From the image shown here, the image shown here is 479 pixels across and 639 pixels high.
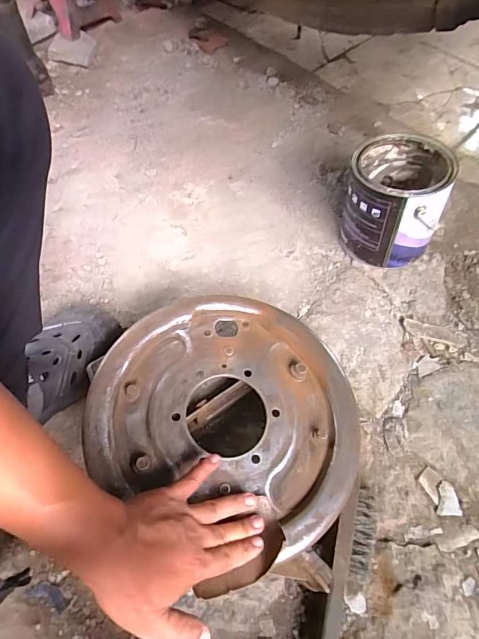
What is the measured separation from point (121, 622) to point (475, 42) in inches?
51.43

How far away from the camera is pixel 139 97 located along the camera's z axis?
88.6cm

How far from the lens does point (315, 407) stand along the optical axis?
1.557ft

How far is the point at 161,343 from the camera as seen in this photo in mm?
486

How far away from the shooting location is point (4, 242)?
0.32 metres

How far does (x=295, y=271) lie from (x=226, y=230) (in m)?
0.15

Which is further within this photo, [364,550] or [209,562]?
[364,550]

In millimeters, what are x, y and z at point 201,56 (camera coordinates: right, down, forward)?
(-88, -603, 930)

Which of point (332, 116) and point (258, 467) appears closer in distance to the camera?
point (258, 467)

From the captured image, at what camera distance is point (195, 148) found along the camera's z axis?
0.81 m

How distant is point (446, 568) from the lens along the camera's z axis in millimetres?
467

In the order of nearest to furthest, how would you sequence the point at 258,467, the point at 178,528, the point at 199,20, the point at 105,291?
1. the point at 178,528
2. the point at 258,467
3. the point at 105,291
4. the point at 199,20

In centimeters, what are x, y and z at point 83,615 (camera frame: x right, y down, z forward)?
(-16.8, 31.9, 43.6)

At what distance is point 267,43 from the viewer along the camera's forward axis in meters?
1.00

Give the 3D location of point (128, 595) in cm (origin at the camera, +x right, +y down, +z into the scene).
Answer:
(-8.3, 20.5, 30.1)

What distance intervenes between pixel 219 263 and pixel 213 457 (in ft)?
1.23

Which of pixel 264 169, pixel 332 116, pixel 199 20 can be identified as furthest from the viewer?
pixel 199 20

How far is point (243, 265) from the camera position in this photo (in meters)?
0.69

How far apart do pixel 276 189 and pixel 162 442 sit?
525 millimetres

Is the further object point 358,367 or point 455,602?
point 358,367

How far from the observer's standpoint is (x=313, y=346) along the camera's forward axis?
1.662 feet

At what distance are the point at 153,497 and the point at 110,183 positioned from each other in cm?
60.5

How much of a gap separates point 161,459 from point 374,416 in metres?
0.30
